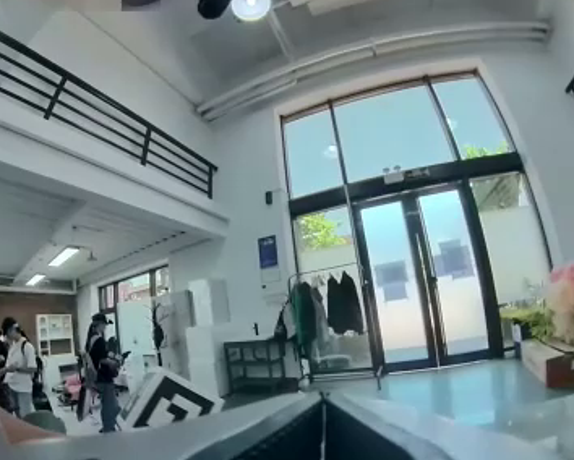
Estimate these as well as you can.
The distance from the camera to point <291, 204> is three hundred seventy-three centimetres.
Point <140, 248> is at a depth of four hundred fifty-seven centimetres.
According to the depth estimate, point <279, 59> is four hundred twenty-two centimetres from the camera.
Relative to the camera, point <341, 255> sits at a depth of three hundred twenty-eight centimetres.
